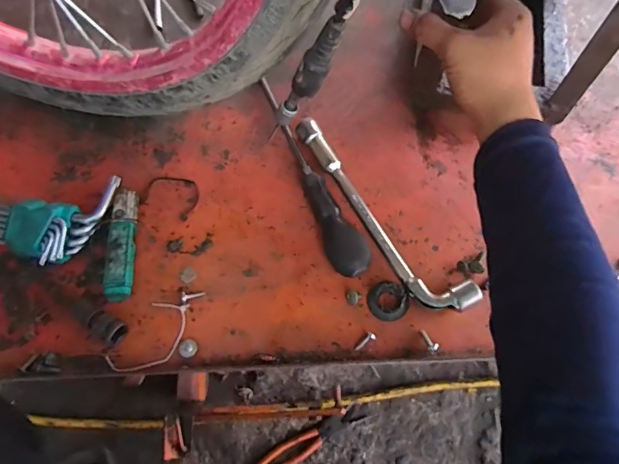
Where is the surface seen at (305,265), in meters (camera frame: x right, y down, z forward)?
(-0.003, 0.031, 0.413)

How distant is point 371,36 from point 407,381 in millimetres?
552

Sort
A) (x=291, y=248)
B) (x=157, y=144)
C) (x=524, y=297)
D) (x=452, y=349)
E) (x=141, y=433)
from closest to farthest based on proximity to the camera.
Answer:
1. (x=524, y=297)
2. (x=452, y=349)
3. (x=291, y=248)
4. (x=157, y=144)
5. (x=141, y=433)

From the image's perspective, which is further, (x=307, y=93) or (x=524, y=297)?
(x=307, y=93)

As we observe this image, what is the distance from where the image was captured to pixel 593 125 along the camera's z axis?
0.47m

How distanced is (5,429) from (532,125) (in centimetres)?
56.3

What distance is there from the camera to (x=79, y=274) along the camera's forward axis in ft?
1.34

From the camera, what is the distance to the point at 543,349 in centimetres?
26.4

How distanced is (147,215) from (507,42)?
0.34 m

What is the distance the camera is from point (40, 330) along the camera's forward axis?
38.4 cm

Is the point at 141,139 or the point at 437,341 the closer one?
the point at 437,341

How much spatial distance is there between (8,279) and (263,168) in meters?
0.25

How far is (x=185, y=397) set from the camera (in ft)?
2.16

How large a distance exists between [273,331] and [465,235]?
0.20 m

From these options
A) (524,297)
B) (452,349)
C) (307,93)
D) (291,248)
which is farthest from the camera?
(291,248)

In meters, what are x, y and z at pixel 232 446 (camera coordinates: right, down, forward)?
(-0.124, 0.345, 0.728)

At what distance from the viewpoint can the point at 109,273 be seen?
393 millimetres

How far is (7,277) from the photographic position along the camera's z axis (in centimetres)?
40.3

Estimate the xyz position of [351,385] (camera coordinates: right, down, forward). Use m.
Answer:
(0.072, 0.260, 0.766)

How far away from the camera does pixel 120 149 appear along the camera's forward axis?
461 mm

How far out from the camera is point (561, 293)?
0.27 meters

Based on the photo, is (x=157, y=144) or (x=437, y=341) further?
(x=157, y=144)

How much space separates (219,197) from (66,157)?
0.16 meters
